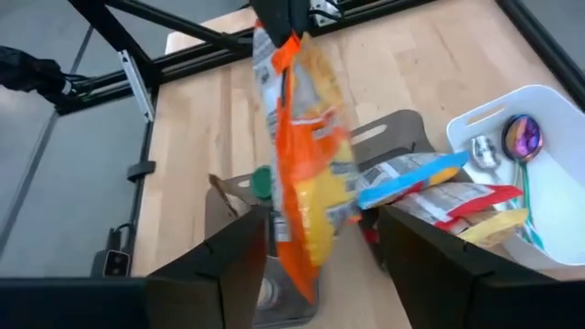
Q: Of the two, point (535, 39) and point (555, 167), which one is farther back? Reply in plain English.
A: Comparing point (555, 167) and point (535, 39), the more distant object is point (535, 39).
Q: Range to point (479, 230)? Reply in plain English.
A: Along the camera's viewing axis, point (479, 230) is 0.262 m out.
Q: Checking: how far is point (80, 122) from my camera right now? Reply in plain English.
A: The distance between the lens and point (80, 122) is 2.020 m.
